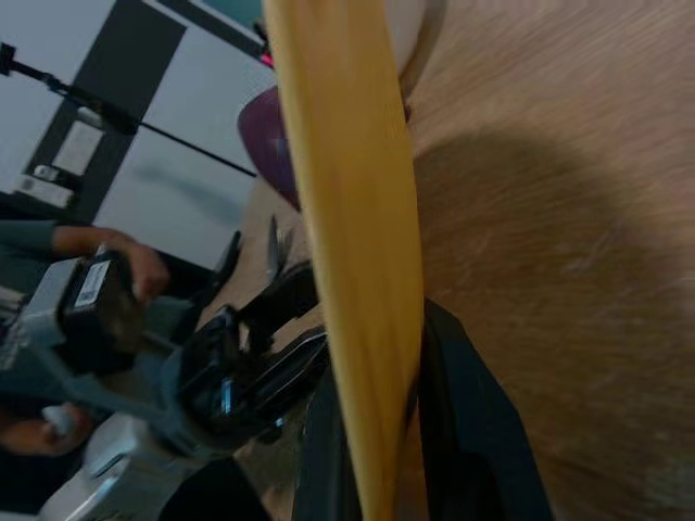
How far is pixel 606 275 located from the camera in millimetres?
129

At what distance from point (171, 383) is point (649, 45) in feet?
0.823

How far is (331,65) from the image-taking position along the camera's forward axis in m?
0.075

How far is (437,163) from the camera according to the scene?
0.785 feet

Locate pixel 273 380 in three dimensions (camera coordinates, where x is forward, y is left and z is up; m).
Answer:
(0.220, 0.036, -0.062)

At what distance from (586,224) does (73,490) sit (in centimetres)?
30.4

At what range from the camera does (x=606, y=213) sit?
5.35 inches

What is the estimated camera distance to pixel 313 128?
0.064 metres

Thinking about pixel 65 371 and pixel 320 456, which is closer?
pixel 320 456

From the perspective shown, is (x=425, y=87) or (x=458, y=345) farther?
(x=425, y=87)

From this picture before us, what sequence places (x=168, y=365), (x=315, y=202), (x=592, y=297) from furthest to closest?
(x=168, y=365), (x=592, y=297), (x=315, y=202)

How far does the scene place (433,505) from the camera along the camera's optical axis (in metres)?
0.067

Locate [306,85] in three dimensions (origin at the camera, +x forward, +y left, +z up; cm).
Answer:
(6.4, 0.6, 2.4)

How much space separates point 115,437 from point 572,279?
0.253 meters

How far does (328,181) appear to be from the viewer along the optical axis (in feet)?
0.217

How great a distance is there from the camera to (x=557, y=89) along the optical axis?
176 mm

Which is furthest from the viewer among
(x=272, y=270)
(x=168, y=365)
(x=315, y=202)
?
(x=272, y=270)

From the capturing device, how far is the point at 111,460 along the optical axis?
0.253 m

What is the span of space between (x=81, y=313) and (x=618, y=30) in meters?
0.237

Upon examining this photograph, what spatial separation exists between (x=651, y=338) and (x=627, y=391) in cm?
1.5

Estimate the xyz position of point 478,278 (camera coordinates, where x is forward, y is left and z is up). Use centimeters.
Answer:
(17.5, -5.1, -0.9)

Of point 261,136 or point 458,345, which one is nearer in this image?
point 458,345

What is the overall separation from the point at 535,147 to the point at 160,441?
244mm
